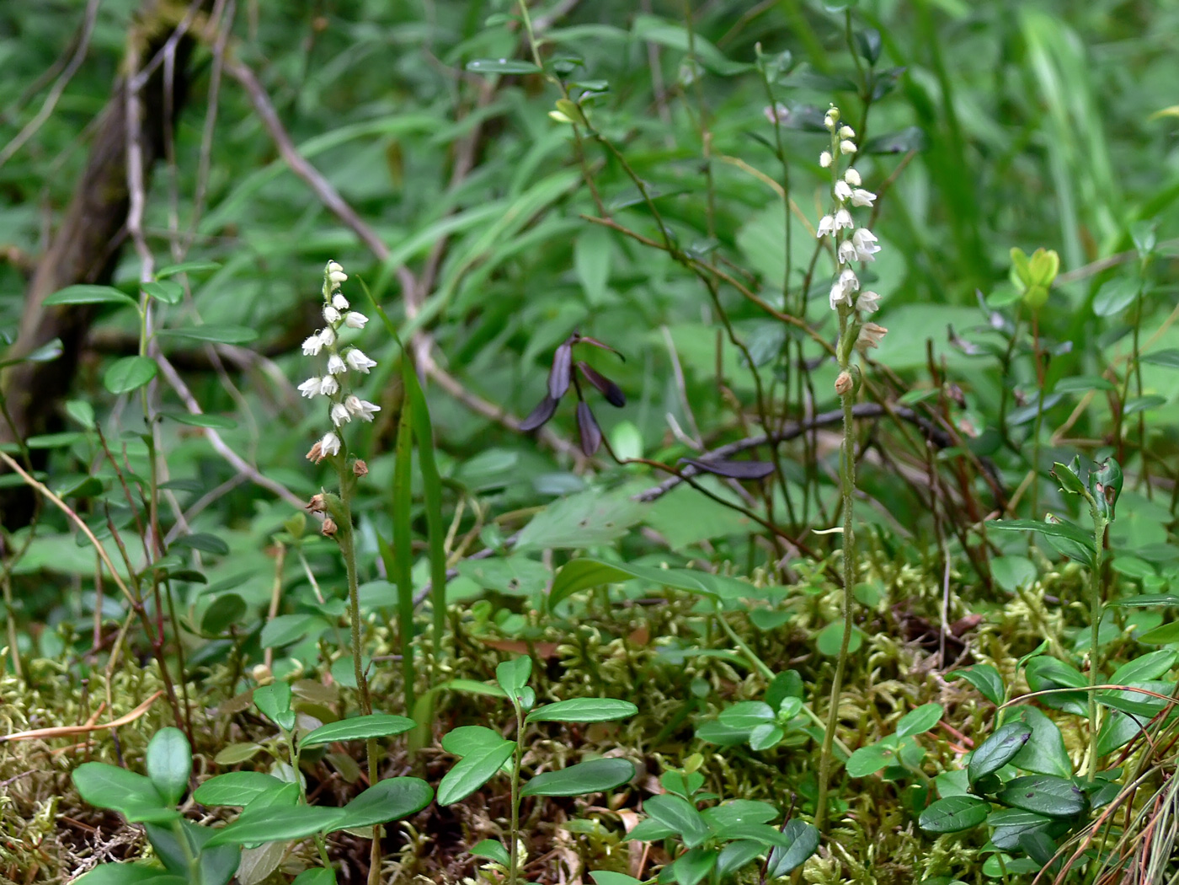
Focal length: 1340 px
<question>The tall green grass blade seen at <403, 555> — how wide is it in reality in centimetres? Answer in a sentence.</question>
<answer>The width of the tall green grass blade seen at <403, 555> is 0.5 cm.</answer>
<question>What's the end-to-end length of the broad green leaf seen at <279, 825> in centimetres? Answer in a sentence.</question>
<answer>The length of the broad green leaf seen at <279, 825> is about 2.6 cm.</answer>
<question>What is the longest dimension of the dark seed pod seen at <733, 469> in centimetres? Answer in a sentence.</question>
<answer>The actual length of the dark seed pod seen at <733, 469> is close to 2.4 cm.</answer>
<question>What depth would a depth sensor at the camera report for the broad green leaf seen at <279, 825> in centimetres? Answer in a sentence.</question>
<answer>The distance from the camera to the broad green leaf seen at <279, 825> is 24.7 cm.</answer>
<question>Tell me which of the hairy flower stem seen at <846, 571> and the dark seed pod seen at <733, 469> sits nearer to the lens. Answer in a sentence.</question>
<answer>Of the hairy flower stem seen at <846, 571> and the dark seed pod seen at <733, 469>, the lower depth value goes to the hairy flower stem.</answer>
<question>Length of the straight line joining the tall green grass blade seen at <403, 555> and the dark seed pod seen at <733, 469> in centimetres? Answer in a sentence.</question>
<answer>The distance from the tall green grass blade seen at <403, 555> to the dark seed pod seen at <733, 469> is 8.8 cm.</answer>
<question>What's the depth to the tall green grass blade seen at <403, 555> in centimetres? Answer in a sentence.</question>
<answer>Seen from the camera, the tall green grass blade seen at <403, 555> lies at a depth of 32.5 cm.</answer>
